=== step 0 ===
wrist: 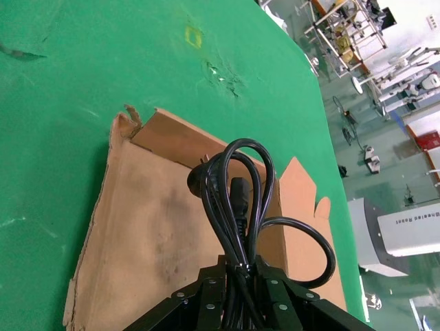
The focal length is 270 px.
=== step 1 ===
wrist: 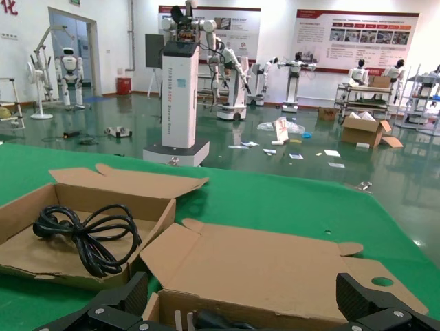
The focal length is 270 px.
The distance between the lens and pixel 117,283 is 32 centimeters.
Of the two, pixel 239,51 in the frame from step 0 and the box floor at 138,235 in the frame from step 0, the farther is pixel 239,51 in the frame from step 0.
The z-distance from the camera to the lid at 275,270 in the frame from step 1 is 36 centimeters.
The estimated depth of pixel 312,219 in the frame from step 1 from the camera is 56 centimeters.
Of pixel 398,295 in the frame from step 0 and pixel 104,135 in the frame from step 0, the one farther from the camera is pixel 398,295 in the frame from step 0.
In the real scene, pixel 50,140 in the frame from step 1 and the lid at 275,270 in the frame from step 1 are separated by 411 centimeters, point to point.
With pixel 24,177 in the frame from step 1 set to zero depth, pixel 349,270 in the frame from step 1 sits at -27 centimeters.
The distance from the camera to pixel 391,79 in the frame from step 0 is 499 centimeters.
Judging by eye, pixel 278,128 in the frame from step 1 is 433 centimeters from the camera.
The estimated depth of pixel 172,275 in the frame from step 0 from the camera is 25 centimeters.
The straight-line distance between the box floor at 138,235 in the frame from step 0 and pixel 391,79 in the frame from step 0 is 600 centimeters.
